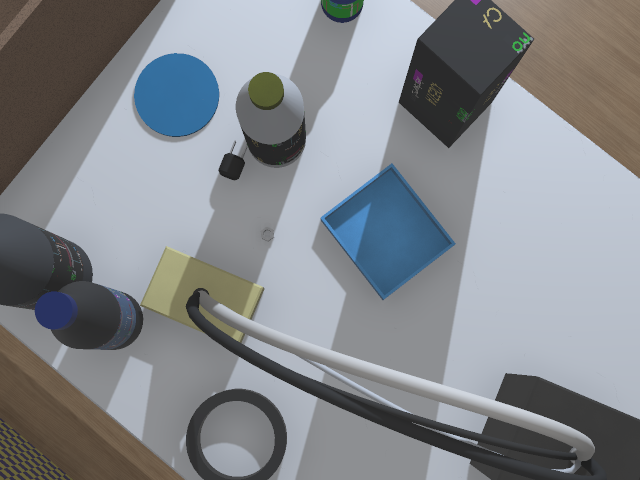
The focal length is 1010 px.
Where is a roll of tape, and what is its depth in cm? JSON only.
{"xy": [211, 405], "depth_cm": 99.3}
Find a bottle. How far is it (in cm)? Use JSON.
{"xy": [90, 316], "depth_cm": 85.2}
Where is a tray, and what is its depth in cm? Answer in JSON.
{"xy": [387, 231], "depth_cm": 103.3}
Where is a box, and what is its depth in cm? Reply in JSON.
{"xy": [461, 66], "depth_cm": 83.5}
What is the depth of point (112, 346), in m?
0.96
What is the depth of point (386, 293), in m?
1.03
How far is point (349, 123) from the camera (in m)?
1.05
